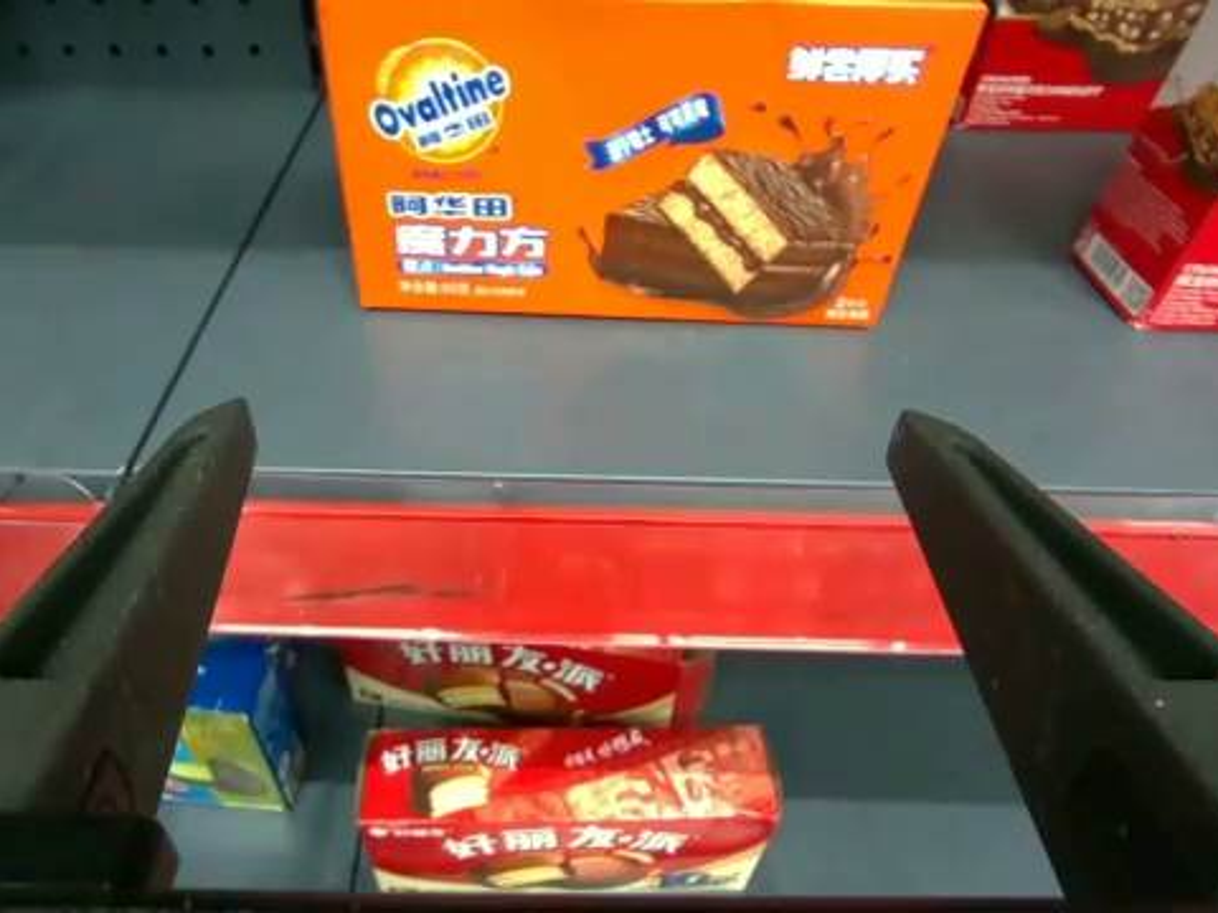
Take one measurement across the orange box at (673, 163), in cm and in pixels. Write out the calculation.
True size ≈ 17.6 cm
Endpoints: (343, 163), (932, 163)
Size in pixels = 932 - 343 = 589 px
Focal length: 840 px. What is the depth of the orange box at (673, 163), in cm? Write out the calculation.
Distance = focal length × true size / size in pixels = 840 × 17.6 / 589 = 25.1 cm
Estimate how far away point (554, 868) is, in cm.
49.7
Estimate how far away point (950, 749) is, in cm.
59.8
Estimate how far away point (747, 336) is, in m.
0.28
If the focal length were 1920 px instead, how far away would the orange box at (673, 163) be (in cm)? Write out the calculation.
Distance = focal length × true size / size in pixels = 1920 × 17.6 / 589 = 57.4 cm
